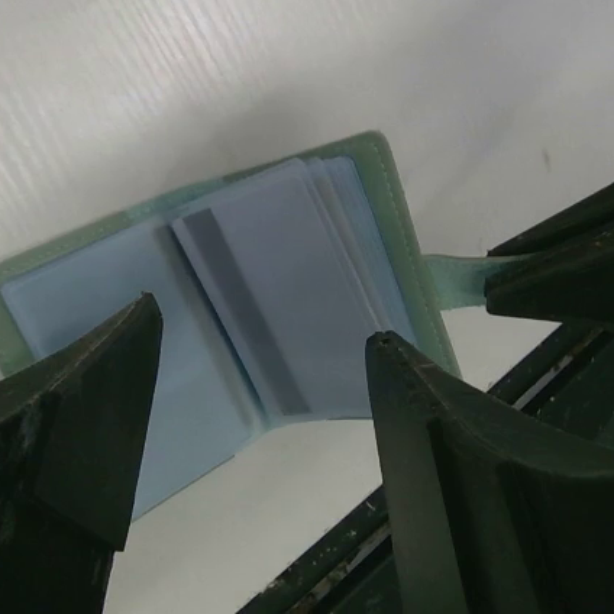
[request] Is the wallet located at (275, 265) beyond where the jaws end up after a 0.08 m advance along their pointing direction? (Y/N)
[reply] N
